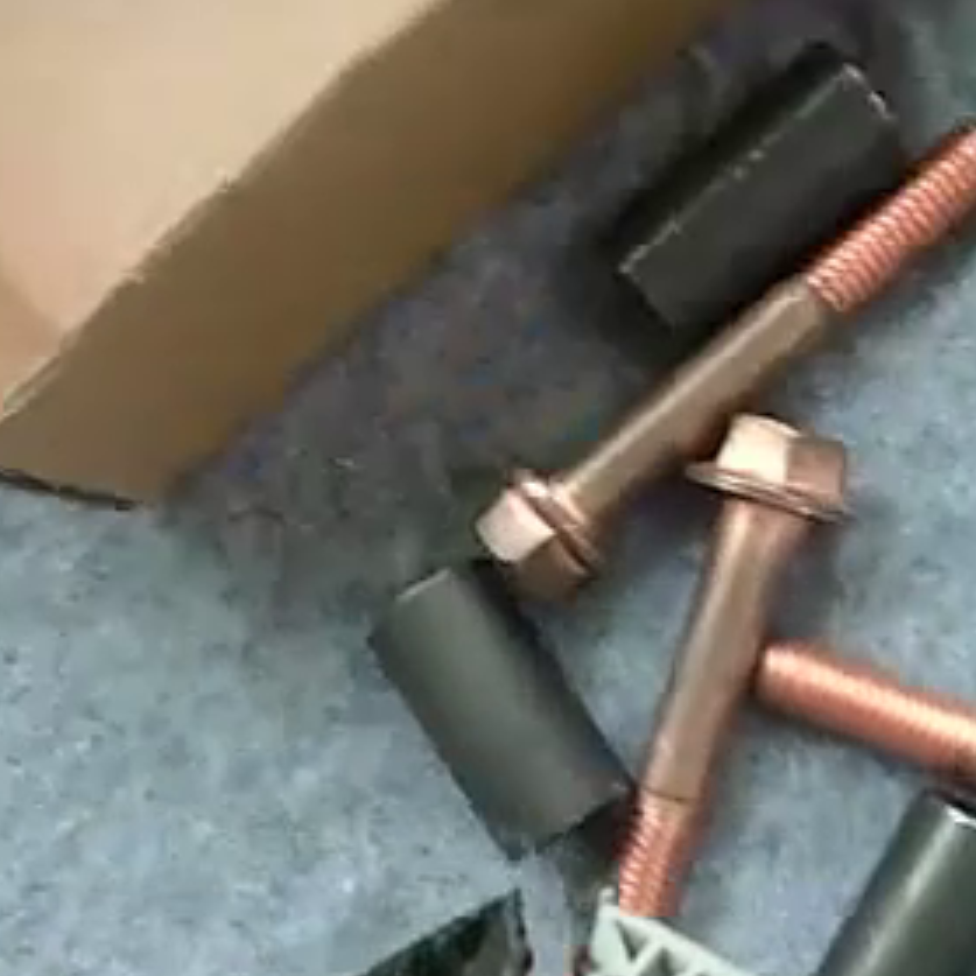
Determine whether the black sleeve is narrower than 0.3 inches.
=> No
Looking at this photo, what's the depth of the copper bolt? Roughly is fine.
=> 7 inches
